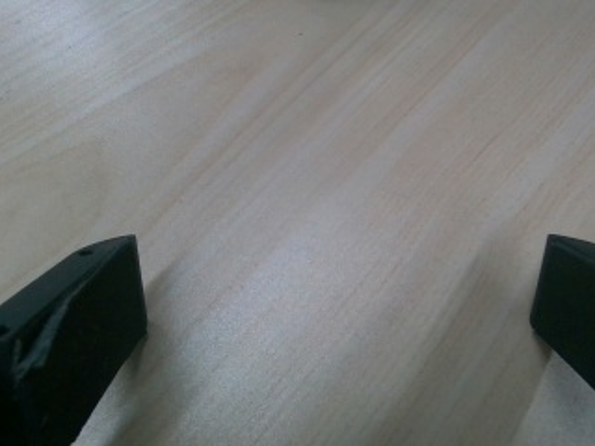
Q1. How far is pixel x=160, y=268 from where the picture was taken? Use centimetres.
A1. 13.4 centimetres

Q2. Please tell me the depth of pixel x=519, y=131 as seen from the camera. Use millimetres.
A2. 162 millimetres

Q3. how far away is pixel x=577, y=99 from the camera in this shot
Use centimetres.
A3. 17.0 centimetres

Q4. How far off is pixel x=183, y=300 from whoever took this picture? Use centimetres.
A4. 12.9 centimetres

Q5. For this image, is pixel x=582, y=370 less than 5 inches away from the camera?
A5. yep

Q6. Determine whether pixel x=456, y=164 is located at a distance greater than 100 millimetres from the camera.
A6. yep

